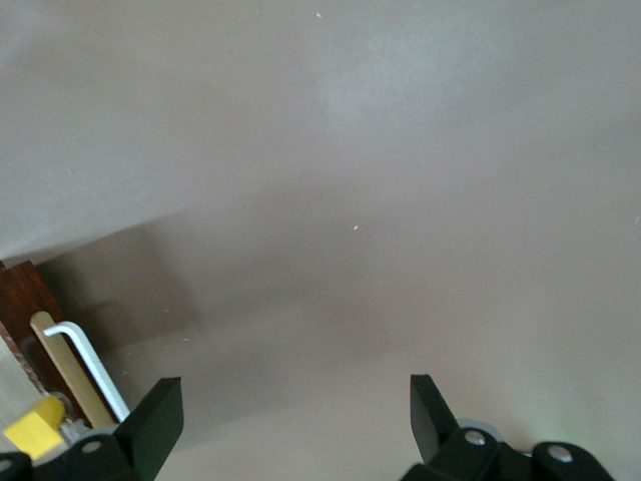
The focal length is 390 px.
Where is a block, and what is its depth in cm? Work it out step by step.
Pixel: (35, 425)
Opposite edges: (27, 412), (57, 446)
Size in the image = sqrt((57 - 27)^2 + (446 - 412)^2) = 45 px
Physical size ≈ 5.3 cm
Distance = focal length * physical size / size in the image = 390 * 5.3 / 45 = 45.9 cm
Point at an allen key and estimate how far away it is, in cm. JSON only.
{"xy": [85, 361], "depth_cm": 48.0}
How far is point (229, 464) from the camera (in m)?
0.66
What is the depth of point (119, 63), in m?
0.49
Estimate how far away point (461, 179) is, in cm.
52.2
